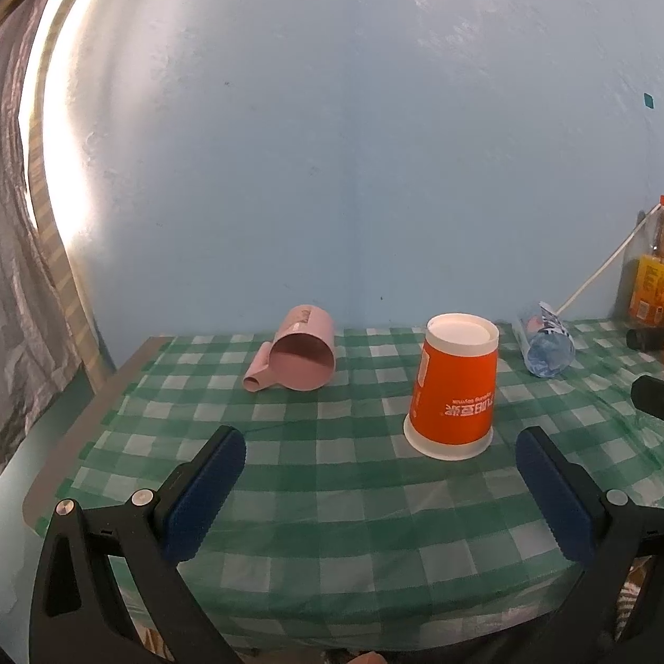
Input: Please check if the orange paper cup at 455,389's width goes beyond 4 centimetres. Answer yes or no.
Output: yes
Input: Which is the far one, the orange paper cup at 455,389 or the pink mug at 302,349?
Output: The more distant is the pink mug.
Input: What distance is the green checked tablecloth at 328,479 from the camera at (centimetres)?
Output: About 25.0 centimetres from the camera.
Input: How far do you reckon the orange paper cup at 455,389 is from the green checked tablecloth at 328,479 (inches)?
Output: About 5.0 inches apart.
